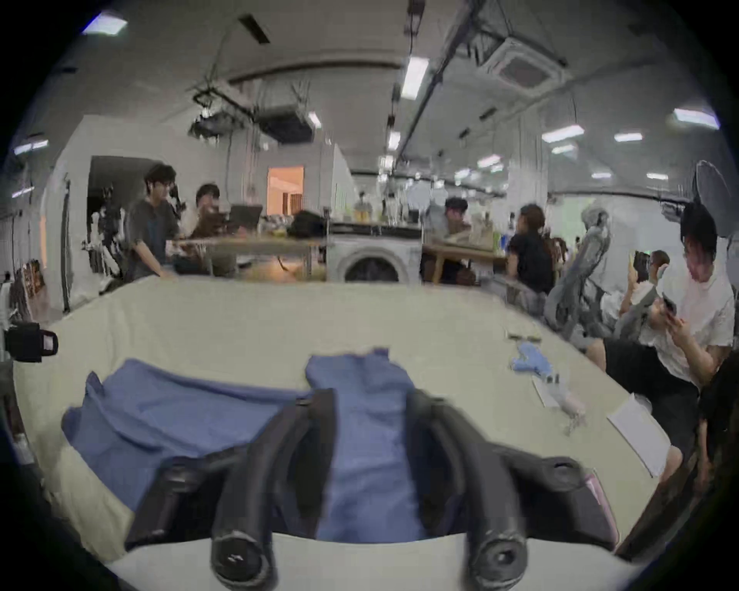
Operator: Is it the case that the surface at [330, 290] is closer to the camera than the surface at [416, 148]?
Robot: yes
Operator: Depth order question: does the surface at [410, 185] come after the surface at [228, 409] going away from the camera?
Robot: yes
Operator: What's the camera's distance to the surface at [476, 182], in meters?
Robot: 6.93 metres
